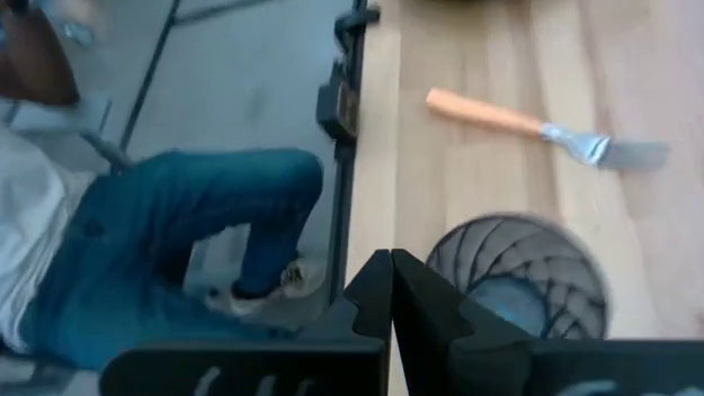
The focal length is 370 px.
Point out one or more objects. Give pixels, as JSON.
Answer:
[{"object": "cup", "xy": [520, 277]}]

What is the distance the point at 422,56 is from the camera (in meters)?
0.397

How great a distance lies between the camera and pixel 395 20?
1.410 feet

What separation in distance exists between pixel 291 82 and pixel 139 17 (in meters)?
1.459

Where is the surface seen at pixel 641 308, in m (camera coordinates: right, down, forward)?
(0.203, 0.078, 0.252)

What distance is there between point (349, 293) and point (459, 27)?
0.395 meters

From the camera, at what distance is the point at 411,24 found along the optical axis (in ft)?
1.374

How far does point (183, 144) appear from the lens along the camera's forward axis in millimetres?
1693

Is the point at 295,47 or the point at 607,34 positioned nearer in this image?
the point at 607,34

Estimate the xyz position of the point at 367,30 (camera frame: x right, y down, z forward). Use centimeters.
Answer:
(1.9, -20.3, 44.1)

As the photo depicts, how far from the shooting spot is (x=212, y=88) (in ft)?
5.756

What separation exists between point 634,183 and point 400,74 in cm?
24.0

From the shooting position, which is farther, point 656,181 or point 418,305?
point 656,181

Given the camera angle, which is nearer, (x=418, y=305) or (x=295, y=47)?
(x=418, y=305)

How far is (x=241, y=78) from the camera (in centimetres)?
169.7

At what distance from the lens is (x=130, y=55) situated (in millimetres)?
2169

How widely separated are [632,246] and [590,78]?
0.503 feet

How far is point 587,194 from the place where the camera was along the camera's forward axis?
0.951 ft
